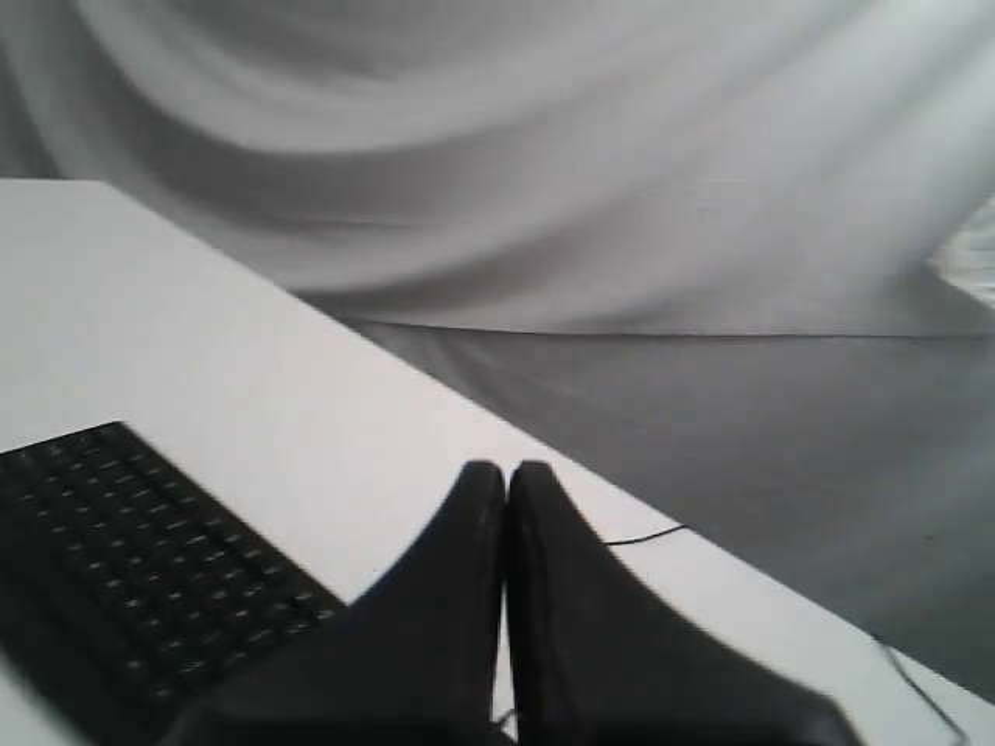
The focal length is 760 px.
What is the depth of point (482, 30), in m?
1.077
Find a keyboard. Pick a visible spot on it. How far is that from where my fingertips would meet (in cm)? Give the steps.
Where the fingertips would meet: at (506, 558), depth ~ 12.0 cm
Keyboard: at (143, 594), depth ~ 42.2 cm
Ahead = object depth - fingertip depth = 42.2 - 12.0 = 30.2 cm
Right of the fingertips ~ -19.4 cm
Down from the fingertips ~ 10.3 cm
Distance = sqrt(ahead**2 + right**2 + down**2) = sqrt(30.2**2 + (-19.4)**2 + 10.3**2) = 37.3 cm
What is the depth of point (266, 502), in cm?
56.1
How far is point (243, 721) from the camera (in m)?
0.050
